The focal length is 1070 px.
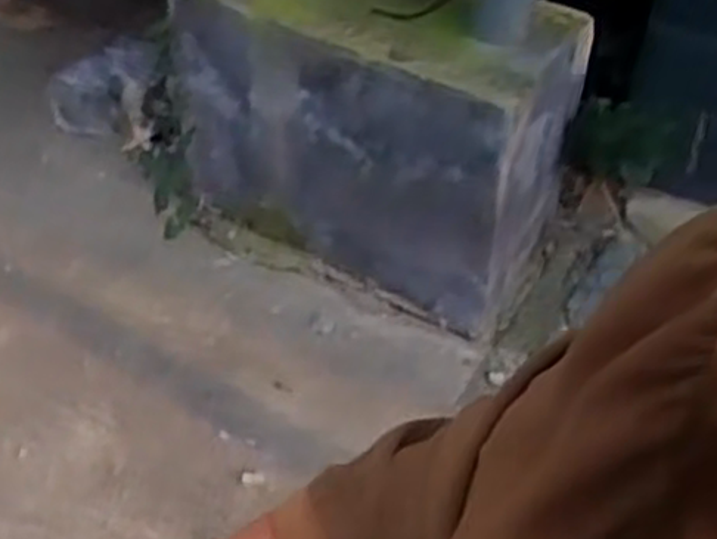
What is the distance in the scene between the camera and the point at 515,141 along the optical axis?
1564 millimetres

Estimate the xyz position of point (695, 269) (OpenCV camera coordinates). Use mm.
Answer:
(74, 0, 239)

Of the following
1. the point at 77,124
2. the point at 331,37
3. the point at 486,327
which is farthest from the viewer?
the point at 77,124

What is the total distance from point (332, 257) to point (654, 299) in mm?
1617

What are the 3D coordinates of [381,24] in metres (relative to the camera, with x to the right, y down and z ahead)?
(0.035, -0.370, 1.608)

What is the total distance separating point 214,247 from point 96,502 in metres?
0.525

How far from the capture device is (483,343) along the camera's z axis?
69.50 inches

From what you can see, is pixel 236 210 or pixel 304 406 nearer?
pixel 304 406

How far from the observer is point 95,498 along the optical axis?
1598mm

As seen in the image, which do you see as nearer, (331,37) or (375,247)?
(331,37)

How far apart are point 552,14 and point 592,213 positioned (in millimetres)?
441

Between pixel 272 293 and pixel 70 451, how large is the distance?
0.433 meters

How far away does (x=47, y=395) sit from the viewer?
5.674 ft

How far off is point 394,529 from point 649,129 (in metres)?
1.422

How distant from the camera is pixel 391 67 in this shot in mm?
1522

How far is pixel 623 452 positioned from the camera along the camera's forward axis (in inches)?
9.12

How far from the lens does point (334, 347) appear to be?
1.767 m

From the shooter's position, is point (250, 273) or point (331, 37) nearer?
point (331, 37)

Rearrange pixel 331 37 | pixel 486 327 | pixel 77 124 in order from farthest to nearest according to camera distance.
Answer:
pixel 77 124 → pixel 486 327 → pixel 331 37

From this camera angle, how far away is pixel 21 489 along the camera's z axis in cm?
161.6

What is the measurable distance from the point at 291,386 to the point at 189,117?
1.648ft

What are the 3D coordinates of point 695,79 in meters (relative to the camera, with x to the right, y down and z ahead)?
(0.575, -0.326, 1.852)

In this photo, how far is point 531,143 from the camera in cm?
160.7
